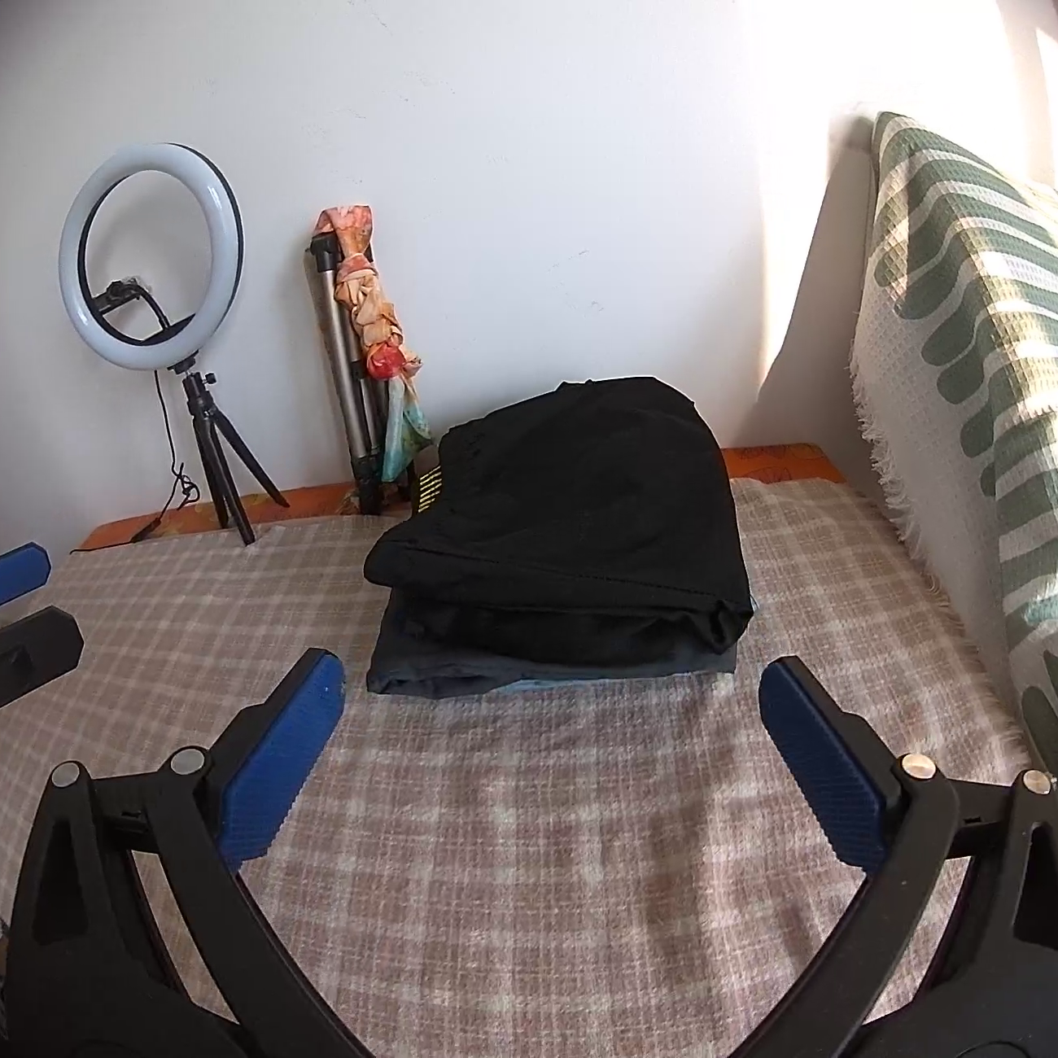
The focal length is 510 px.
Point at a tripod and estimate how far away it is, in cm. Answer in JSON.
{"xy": [204, 413], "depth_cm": 45.7}
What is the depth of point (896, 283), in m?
0.344
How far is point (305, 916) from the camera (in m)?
0.197
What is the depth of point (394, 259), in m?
0.446
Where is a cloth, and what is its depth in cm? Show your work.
Pixel: (579, 538)
Edge pixels: (366, 576), (732, 504)
Apparent size = √((732 - 366)² + (576 - 504)²) = 373 px
True size ≈ 24.0 cm
Depth = focal length · true size / apparent size = 510 · 24.0 / 373 = 32.8 cm
